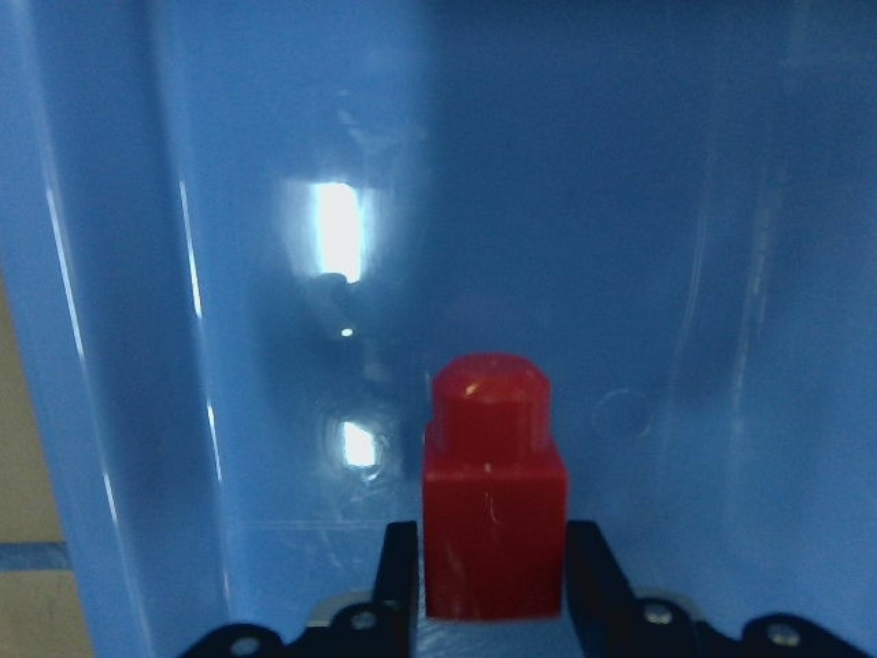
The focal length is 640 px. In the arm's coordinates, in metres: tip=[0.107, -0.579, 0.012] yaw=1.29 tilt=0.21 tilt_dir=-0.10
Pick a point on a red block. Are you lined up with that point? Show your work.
Red block: at (495, 473)
Where the gripper would land: (491, 559)
Error right in the image ~ 0.000 m
Error up in the image ~ 0.032 m
Image right, in the arm's axes = (cos(yaw), sin(yaw)) = (cos(1.29), sin(1.29)) = (0.277, 0.961)
Image up, in the arm's axes = (-sin(yaw), cos(yaw)) = (-0.961, 0.277)
Move = error right * image right + error up * image up = 0.000 * (0.277, 0.961) + 0.032 * (-0.961, 0.277) = (-0.031, 0.009) m
New position = tip + move = (0.107, -0.579) + (-0.031, 0.009) = (0.076, -0.570) m
Length of the move = sqrt((-0.031)**2 + 0.009**2) = 0.032 m
Lined up (within 0.02 m)? 0.032 >= 0.02, so no
